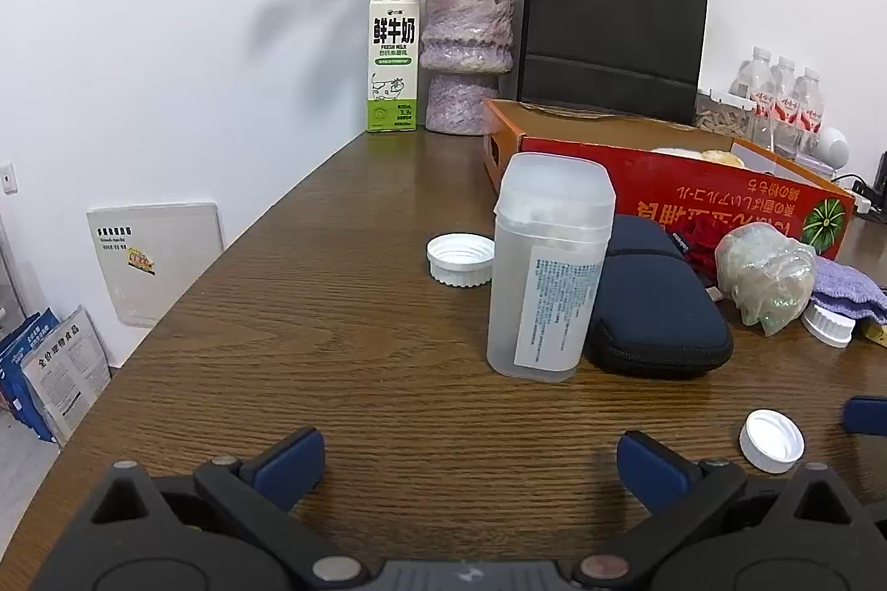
Question: Does the cardboard box near (665, 189) come after or before the image centre in a left-to-right scan?
A. after
B. before
Answer: A. after

Question: Sliding the cardboard box near (665, 189) straight sideways out of the frame, which way is the longer trip, right or left?
A. right
B. left
Answer: B. left

